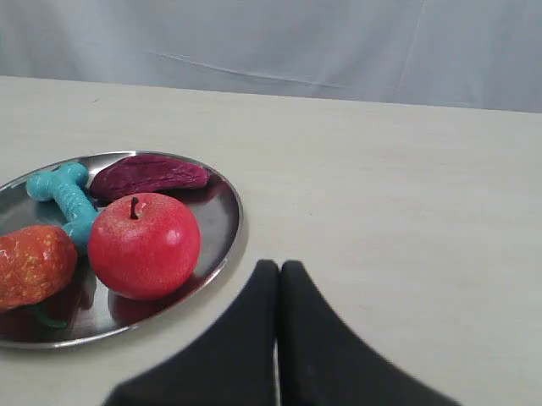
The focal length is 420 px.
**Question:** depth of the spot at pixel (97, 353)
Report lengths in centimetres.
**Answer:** The range from the camera to the spot at pixel (97, 353) is 30.1cm.

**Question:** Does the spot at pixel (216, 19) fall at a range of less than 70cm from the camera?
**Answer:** no

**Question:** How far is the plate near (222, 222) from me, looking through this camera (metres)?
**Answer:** In camera coordinates, the plate near (222, 222) has a depth of 0.411m.

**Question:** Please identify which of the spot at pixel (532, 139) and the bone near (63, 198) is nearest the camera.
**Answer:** Looking at the spot at pixel (532, 139) and the bone near (63, 198), the camera sits closer to the bone near (63, 198).

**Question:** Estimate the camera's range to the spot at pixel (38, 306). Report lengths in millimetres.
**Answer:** Relative to the camera, the spot at pixel (38, 306) sits at a depth of 327mm.

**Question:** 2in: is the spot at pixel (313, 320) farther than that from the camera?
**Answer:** yes

